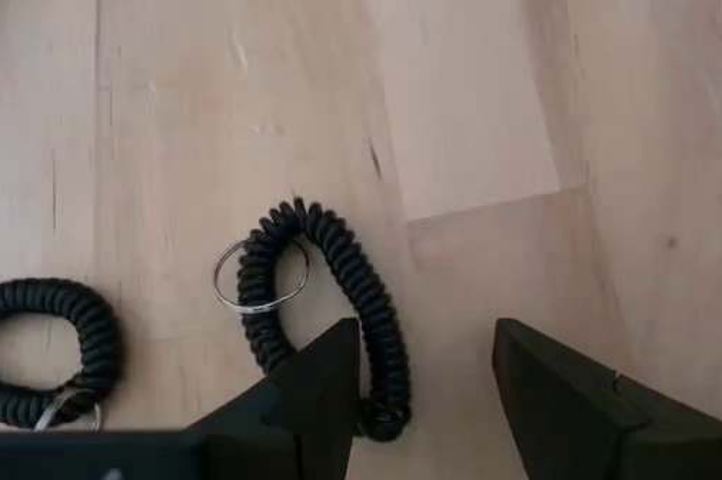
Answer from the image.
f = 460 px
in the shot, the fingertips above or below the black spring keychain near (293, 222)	below
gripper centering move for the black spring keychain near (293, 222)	left: 34 millimeters and up: 25 millimeters
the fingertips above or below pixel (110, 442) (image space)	above
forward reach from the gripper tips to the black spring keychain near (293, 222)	14 millimeters
